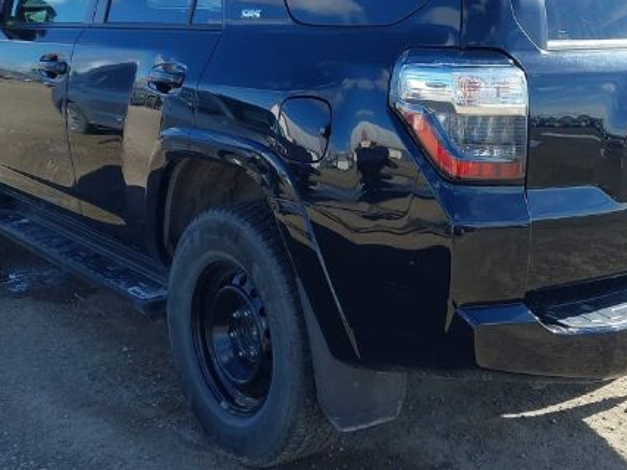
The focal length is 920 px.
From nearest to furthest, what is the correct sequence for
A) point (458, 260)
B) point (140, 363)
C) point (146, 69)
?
point (458, 260)
point (146, 69)
point (140, 363)

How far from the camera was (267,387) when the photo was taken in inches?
130

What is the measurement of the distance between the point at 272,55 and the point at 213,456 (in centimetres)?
147

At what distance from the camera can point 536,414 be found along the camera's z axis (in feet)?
12.1

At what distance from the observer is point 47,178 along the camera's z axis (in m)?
4.51

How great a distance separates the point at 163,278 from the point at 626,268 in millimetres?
1921

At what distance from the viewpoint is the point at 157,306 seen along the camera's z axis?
363 centimetres

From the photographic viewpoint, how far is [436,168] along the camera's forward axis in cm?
240

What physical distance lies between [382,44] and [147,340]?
240 centimetres

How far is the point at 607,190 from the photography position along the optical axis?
98.4 inches

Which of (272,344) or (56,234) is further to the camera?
(56,234)

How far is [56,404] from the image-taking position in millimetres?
3871

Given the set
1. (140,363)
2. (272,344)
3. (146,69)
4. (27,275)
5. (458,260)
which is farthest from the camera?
(27,275)

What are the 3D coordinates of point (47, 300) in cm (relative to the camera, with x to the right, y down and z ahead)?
(-141, 34, 509)

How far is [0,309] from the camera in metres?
4.98

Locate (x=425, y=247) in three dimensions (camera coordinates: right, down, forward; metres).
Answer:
(0.30, 0.03, 2.43)

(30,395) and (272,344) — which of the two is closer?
(272,344)

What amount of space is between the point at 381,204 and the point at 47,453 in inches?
68.3

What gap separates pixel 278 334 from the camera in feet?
9.70

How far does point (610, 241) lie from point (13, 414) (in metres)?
2.46

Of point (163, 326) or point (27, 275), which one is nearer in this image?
point (163, 326)

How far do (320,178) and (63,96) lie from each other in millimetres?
1928

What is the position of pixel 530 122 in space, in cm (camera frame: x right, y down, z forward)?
(57, -30, 238)
